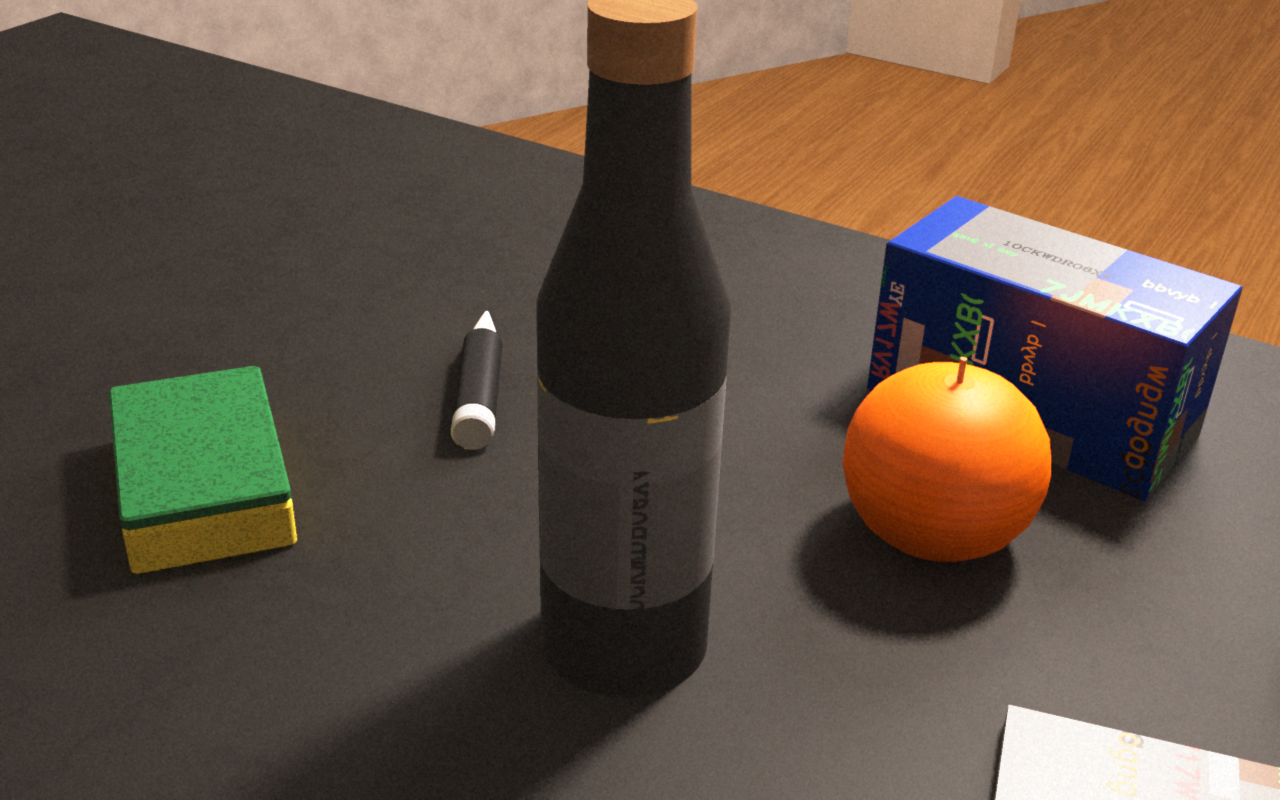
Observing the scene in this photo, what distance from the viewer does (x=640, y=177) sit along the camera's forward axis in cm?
40.4

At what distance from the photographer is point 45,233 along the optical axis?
0.772 m

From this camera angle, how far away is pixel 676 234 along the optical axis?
1.359 feet

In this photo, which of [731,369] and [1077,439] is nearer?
[1077,439]

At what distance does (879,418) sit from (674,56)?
7.64 inches

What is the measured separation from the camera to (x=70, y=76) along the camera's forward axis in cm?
96.5

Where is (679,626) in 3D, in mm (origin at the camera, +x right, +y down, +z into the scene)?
(13, 76, 484)

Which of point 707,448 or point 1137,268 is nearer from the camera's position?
point 707,448

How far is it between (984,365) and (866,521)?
0.109 meters

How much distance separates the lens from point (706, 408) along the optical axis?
44.1 centimetres

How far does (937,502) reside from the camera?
519 mm

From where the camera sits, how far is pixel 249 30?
110.93 inches

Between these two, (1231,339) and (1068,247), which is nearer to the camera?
(1068,247)

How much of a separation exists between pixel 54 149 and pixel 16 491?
1.161 feet

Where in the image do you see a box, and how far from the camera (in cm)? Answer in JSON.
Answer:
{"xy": [1061, 333], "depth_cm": 58.7}

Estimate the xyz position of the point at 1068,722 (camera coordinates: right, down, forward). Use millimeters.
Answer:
(142, 107, 476)

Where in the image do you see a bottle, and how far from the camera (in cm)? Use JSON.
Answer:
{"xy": [631, 374], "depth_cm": 42.2}

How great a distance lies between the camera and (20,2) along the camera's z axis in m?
2.572

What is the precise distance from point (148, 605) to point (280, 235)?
11.83 inches
